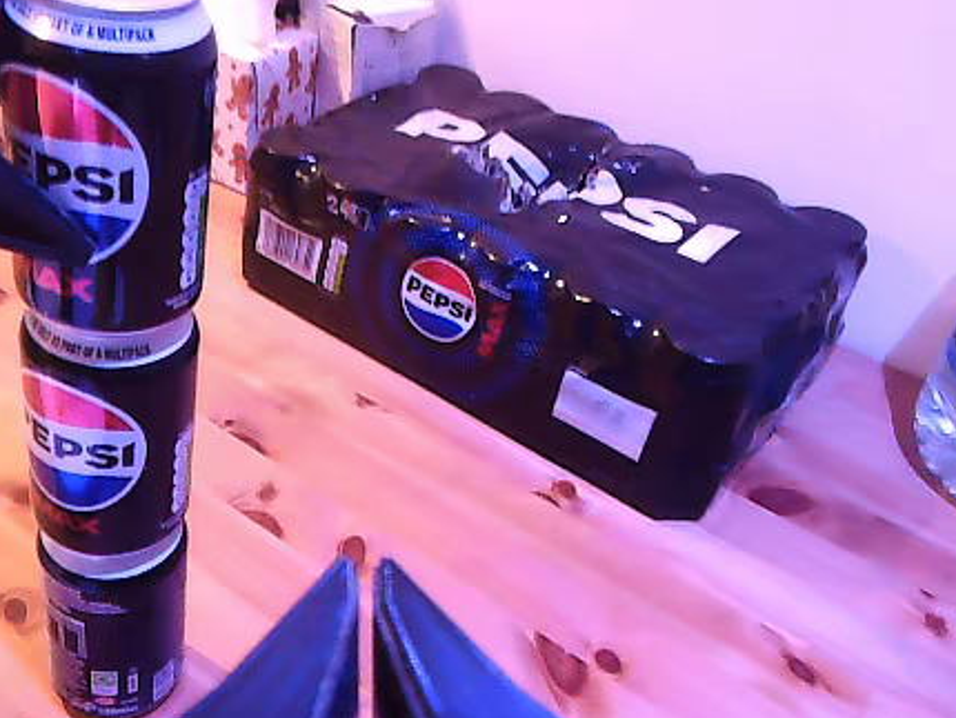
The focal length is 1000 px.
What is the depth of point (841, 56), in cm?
69.9
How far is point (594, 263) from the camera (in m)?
0.629
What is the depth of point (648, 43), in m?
0.783
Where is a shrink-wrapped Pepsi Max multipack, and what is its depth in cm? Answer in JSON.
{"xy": [628, 307], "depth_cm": 59.3}
